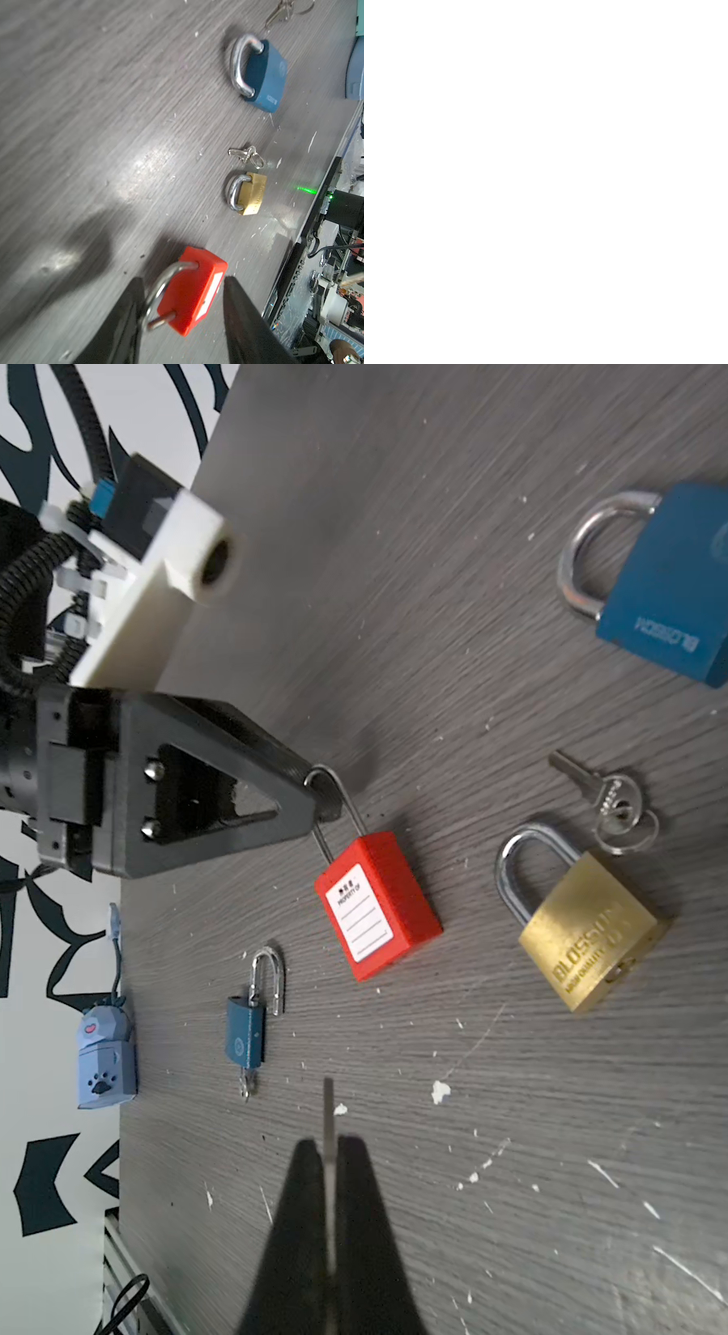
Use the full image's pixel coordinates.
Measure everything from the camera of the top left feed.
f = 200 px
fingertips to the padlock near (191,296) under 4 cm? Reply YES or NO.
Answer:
YES
